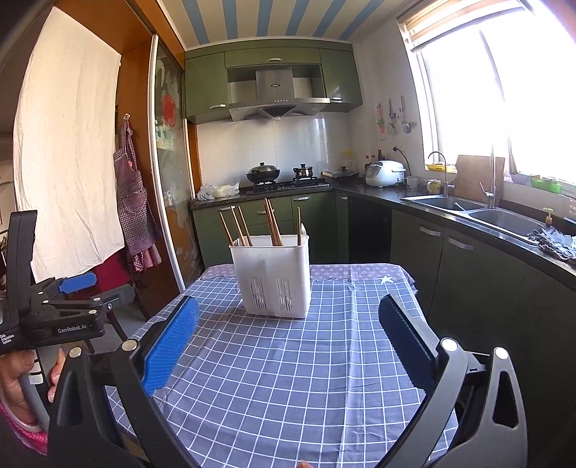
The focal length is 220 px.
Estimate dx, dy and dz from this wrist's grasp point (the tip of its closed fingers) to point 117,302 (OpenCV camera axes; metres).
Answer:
(-0.154, 0.022, 0.023)

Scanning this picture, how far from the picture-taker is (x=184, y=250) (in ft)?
5.183

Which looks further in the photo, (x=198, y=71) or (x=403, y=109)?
(x=198, y=71)

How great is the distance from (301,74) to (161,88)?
4.941ft

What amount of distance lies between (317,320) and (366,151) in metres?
2.102

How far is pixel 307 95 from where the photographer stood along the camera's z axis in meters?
2.110

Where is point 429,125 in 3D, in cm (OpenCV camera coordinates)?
(109.7, -86.3, 127.9)

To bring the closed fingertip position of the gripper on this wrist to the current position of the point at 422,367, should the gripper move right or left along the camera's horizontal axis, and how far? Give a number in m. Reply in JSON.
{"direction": "right", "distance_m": 0.051}

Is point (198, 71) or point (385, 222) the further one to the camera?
point (198, 71)

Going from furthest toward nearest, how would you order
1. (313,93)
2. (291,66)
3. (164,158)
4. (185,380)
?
1. (313,93)
2. (291,66)
3. (164,158)
4. (185,380)

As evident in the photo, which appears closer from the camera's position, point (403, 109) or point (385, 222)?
point (385, 222)

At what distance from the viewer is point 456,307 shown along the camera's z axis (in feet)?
2.138

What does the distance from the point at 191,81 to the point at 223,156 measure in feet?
2.926

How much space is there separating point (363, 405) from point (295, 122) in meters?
2.482

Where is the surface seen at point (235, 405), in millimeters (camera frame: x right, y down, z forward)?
(-70, 233, 238)

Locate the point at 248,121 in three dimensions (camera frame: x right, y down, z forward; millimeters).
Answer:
(-407, -1246, 2129)

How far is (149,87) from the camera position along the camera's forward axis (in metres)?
0.954

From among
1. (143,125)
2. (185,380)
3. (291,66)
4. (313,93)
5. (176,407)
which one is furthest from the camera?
(313,93)

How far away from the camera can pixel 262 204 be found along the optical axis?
6.150 feet

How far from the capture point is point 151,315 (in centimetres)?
149.5

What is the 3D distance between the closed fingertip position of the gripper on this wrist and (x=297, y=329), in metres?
0.297

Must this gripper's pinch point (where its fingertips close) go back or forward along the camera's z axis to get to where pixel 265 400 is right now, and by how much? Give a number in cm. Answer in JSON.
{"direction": "forward", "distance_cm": 11.7}

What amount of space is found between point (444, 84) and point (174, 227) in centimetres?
222.4

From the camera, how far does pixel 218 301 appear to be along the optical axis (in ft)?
1.671

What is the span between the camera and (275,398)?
24.9 cm

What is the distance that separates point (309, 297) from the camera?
441 mm

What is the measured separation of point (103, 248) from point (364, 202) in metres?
1.617
